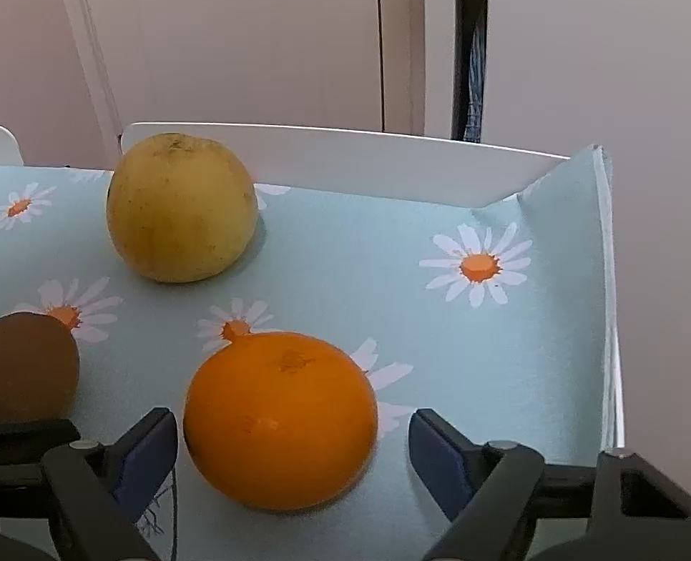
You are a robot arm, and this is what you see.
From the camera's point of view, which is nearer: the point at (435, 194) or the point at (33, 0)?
the point at (435, 194)
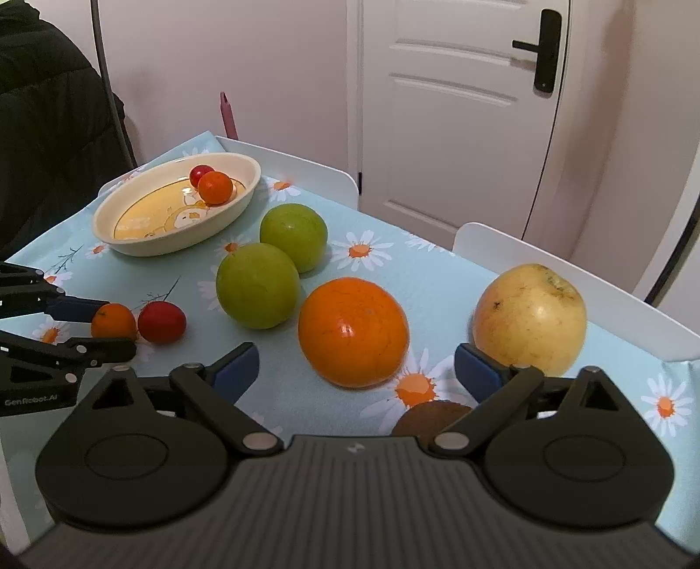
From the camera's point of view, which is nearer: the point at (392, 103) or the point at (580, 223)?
the point at (580, 223)
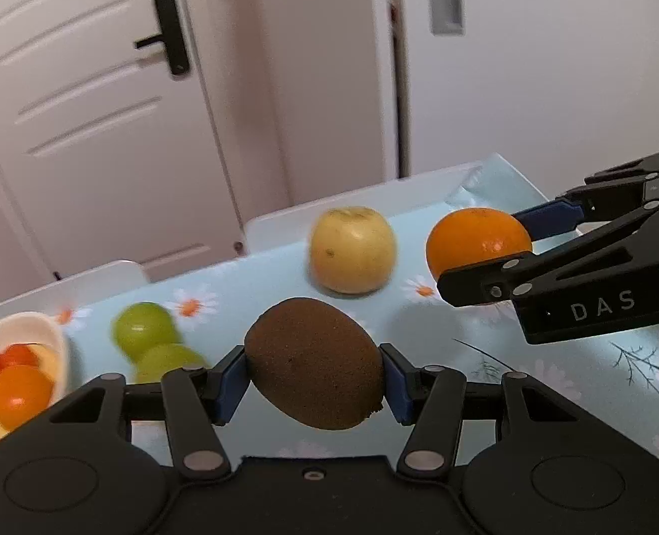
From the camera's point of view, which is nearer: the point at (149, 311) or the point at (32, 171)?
the point at (149, 311)
